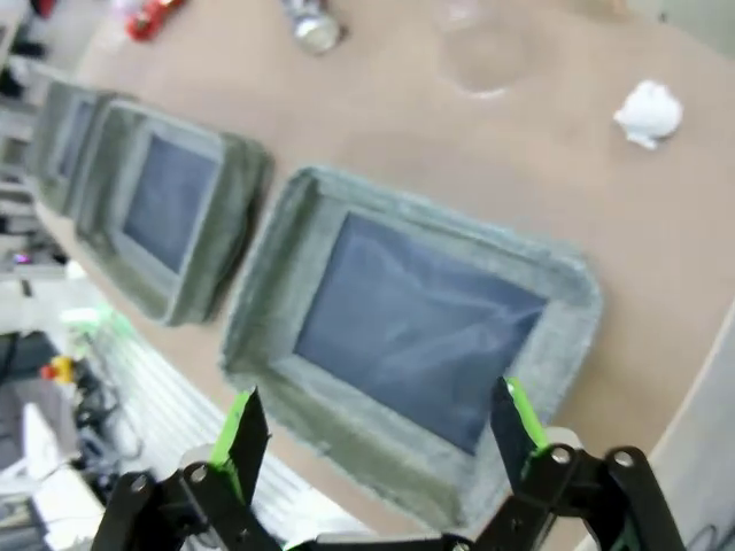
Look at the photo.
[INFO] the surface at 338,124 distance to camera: 424 millimetres.
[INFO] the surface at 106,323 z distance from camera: 829 millimetres.
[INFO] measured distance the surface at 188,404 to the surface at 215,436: 82 millimetres.
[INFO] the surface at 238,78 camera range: 487 millimetres.
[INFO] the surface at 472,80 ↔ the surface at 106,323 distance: 881 millimetres.
